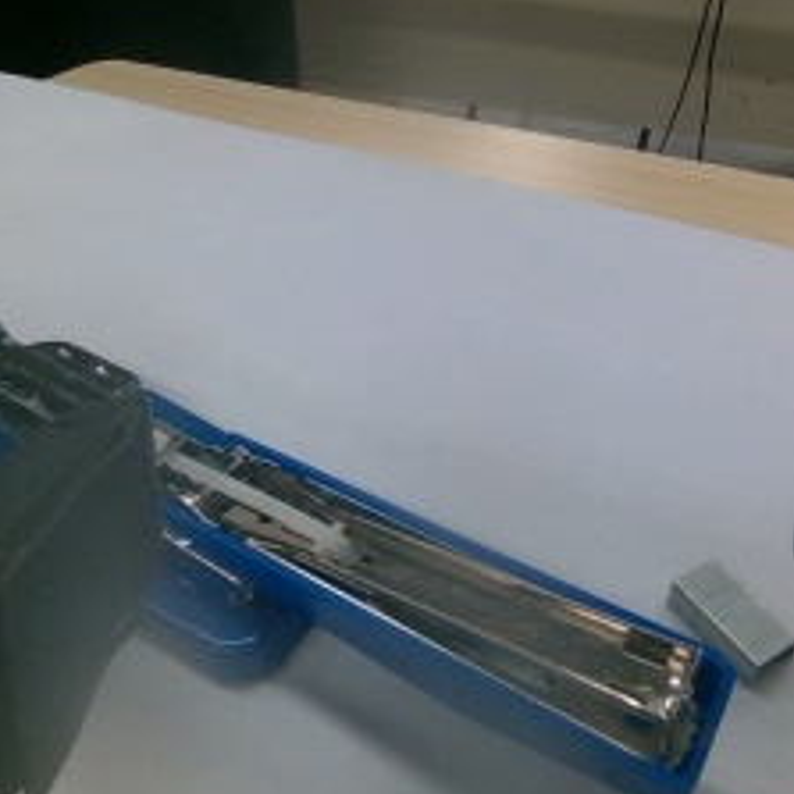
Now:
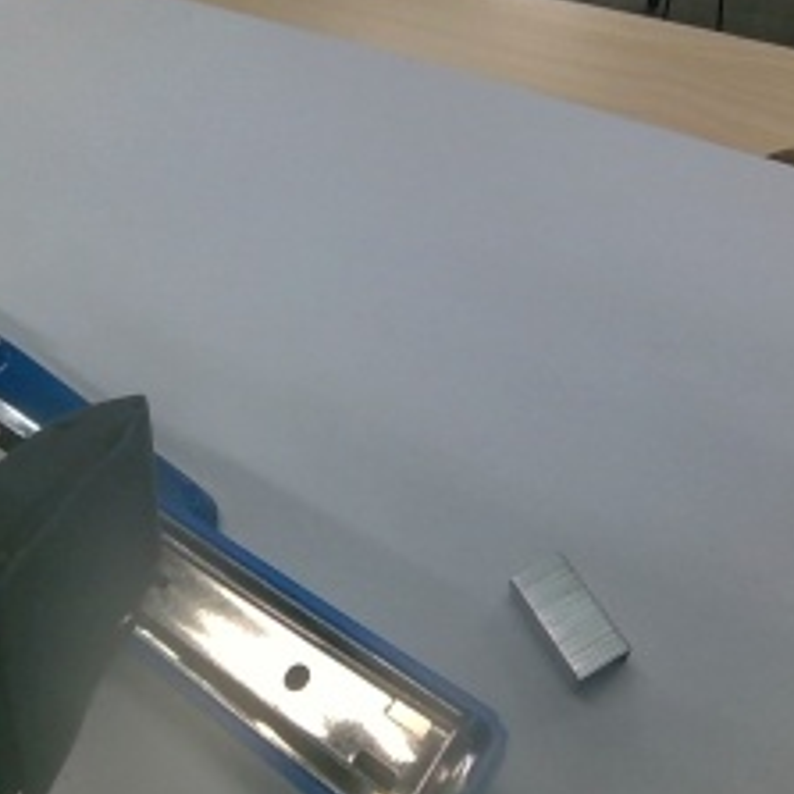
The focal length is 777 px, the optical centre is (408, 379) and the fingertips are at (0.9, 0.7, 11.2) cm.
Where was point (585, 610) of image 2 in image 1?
[750, 606]
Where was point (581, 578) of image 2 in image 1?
[740, 580]
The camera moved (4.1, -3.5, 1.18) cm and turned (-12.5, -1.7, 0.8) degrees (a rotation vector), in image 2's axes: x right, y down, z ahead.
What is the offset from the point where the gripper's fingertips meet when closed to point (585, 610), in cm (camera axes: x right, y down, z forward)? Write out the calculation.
Match in image 1: (750, 606)
Lens distortion: small
Corrected for the turn = (750, 606) rotated by (12.5, 1.7, -0.8) degrees = (766, 427)
Disparity in y = 427 - 610 = -183 px
Pixels from centre = 427 - 379 = 48 px
Depth = (focal length × move down - pixels from centre × move ahead) / disparity = (777 × (-3.5) - 48 × 1.18) / (-183) = (-2719.5 - 56.64) / (-183) = -2776.14 / (-183) = 15.2 cm
Right of the camera = (x - centre x) × depth / focal length = (585 - 408) × 15.2 / 777 = 3.5 cm
Down from the camera = (y - centre y) × depth / focal length = (610 - 379) × 15.2 / 777 = 4.5 cm
From the fingertips = (right, down, depth) - fingertips = (3.5, 4.5, 15.2) - (0.9, 0.7, 11.2) = (2.6, 3.8, 4.0) cm
Would the fingertips close on that exact spot? no
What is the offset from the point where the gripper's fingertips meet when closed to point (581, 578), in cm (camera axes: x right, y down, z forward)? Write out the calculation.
Match in image 1: (740, 580)
Lens distortion: small
Corrected for the turn = (740, 580) rotated by (12.5, 1.7, -0.8) degrees = (758, 403)
Disparity in x = 758 - 581 = 177 px
Pixels from centre = 758 - 408 = 350 px
Depth = (focal length × move right - pixels from centre × move ahead) / disparity = (777 × 4.1 - 350 × 1.18) / 177 = (3185.7 - 413) / 177 = 2772.7 / 177 = 15.7 cm
Right of the camera = (x - centre x) × depth / focal length = (581 - 408) × 15.7 / 777 = 3.5 cm
Down from the camera = (y - centre y) × depth / focal length = (578 - 379) × 15.7 / 777 = 4.0 cm
From the fingertips = (right, down, depth) - fingertips = (3.5, 4.0, 15.7) - (0.9, 0.7, 11.2) = (2.6, 3.3, 4.5) cm
Would the fingertips close on that exact spot? no
